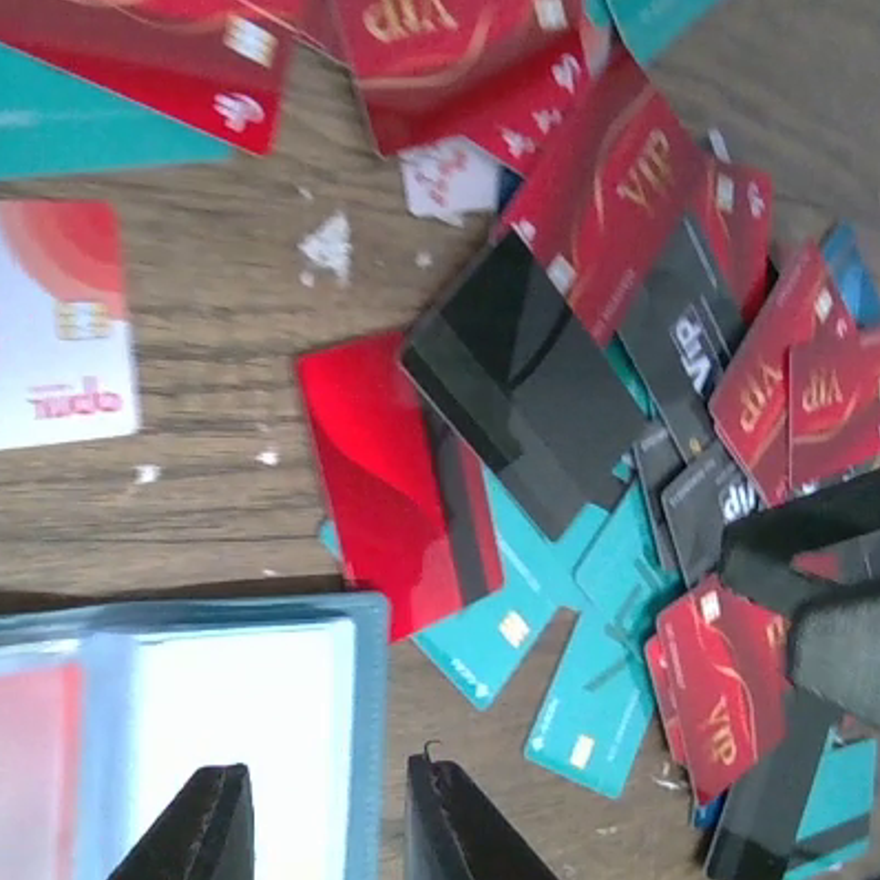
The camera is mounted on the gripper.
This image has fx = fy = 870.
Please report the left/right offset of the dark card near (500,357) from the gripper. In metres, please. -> Right: 0.051 m
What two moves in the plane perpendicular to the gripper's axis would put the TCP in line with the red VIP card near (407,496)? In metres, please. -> Right: 0.023 m / down: 0.033 m
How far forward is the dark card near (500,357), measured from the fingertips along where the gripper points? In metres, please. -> 0.179 m
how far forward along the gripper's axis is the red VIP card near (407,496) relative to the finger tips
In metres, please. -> 0.154 m
